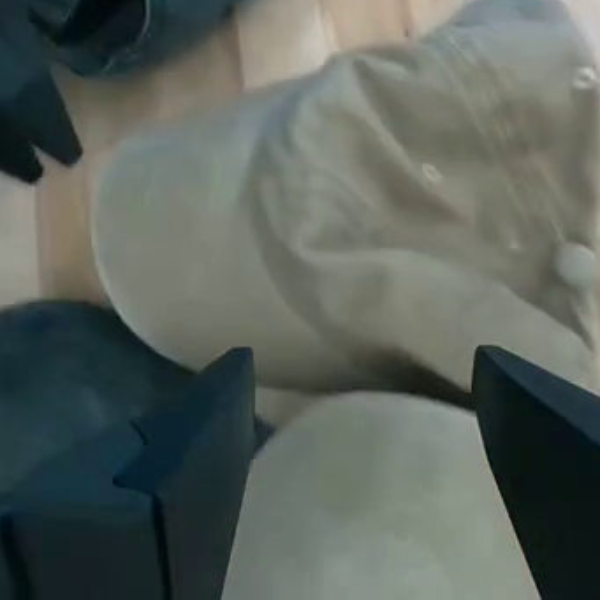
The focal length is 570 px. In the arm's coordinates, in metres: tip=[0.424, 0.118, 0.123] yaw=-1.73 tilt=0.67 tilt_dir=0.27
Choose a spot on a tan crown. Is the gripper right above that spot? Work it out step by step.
Tan crown: pixel (375, 213)
Spot straight below the gripper: (434, 399)
Gap right in the image ≈ -0.016 m
Gap up in the image ≈ 0.063 m
Image right, in the arm's axes = (cos(yaw), sin(yaw)) = (cos(-1.73), sin(-1.73)) = (-0.159, -0.987)
Image up, in the arm's axes = (-sin(yaw), cos(yaw)) = (0.987, -0.159)
Move = gap right × image right + gap up × image up = -0.016 × (-0.159, -0.987) + 0.063 × (0.987, -0.159) = (0.065, 0.006) m
New position = tip + move = (0.424, 0.118) + (0.065, 0.006) = (0.489, 0.124) m
Length of the move = √(0.065² + 0.006²) = 0.065 m
Lined up (within 0.02 m)? 0.065 ≥ 0.02, so no
